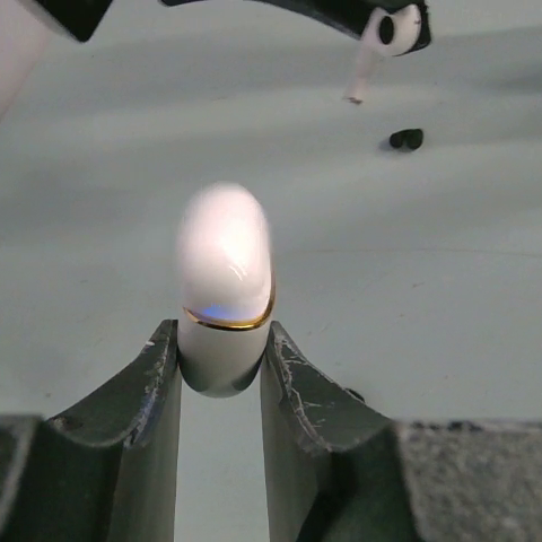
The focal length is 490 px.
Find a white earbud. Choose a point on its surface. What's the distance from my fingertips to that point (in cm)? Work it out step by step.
Where the fingertips would meet: at (227, 334), depth ≈ 14.9 cm
White earbud: at (227, 285), depth ≈ 10.8 cm
Ahead = object depth - fingertip depth = 10.8 - 14.9 = -4.1 cm
Right of the fingertips ≈ 0.0 cm
Down from the fingertips ≈ -1.6 cm
Straight-line distance = √(ahead² + right² + down²) = √((-4.1)² + 0.0² + (-1.6)²) = 4.4 cm
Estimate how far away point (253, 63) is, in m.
0.53
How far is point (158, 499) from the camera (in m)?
0.08
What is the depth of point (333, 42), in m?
0.51
